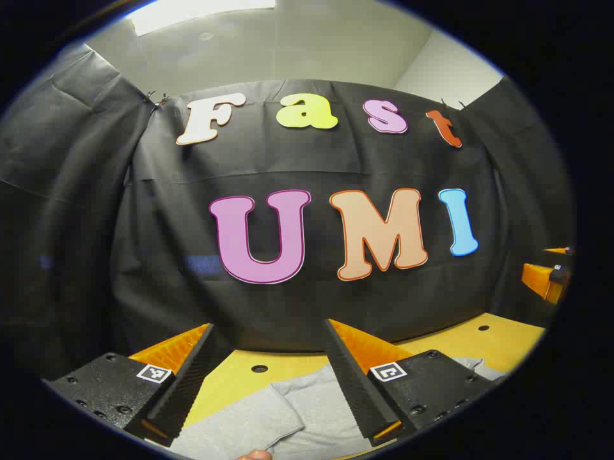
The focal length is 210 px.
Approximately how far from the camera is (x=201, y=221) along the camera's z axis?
627mm

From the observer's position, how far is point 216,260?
614mm

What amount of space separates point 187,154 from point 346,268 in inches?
30.46

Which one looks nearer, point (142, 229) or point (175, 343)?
point (175, 343)

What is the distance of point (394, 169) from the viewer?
0.740 meters

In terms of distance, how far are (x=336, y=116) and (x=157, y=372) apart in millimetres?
970

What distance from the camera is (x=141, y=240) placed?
56.1 cm

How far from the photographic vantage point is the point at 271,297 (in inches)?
24.23

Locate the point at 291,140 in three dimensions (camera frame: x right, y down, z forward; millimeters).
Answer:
(-44, -388, 710)

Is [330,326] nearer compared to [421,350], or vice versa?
[330,326]

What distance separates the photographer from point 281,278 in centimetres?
61.6

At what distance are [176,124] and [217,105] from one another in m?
0.228

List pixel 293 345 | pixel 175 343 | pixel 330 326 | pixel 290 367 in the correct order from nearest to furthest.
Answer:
pixel 175 343
pixel 330 326
pixel 290 367
pixel 293 345

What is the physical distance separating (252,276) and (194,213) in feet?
1.054

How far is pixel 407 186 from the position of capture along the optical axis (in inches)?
28.74

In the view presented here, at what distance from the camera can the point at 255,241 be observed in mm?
630

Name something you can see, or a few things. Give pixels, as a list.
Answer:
- desk (494, 342)
- grey garment (270, 415)

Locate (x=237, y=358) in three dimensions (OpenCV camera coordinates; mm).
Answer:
(-212, 502, 538)
